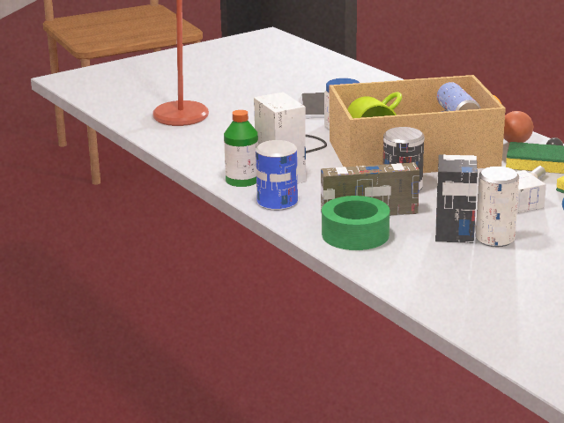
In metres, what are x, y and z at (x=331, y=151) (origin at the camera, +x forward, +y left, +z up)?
(2.414, -0.100, 0.121)

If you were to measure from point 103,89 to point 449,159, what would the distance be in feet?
3.418

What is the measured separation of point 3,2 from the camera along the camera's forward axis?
5804 mm

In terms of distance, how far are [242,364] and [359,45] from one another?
103.76 inches

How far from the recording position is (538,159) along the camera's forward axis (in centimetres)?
228.9

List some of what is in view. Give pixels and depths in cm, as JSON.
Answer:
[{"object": "box", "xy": [374, 184], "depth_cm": 210.6}]

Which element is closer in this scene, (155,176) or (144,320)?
(144,320)

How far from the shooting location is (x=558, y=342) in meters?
1.740

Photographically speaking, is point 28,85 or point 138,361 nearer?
point 138,361

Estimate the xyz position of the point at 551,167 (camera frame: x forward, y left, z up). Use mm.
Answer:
(2290, -512, 83)

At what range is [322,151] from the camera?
2415mm

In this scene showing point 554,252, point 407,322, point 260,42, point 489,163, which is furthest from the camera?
point 260,42

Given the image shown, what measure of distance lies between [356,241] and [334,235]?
0.129 ft

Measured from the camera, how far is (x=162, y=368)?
2.953 meters

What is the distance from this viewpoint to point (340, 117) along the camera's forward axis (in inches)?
91.52

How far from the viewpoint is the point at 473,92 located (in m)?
2.444

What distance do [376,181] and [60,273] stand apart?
1.551 m

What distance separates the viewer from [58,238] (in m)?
3.620
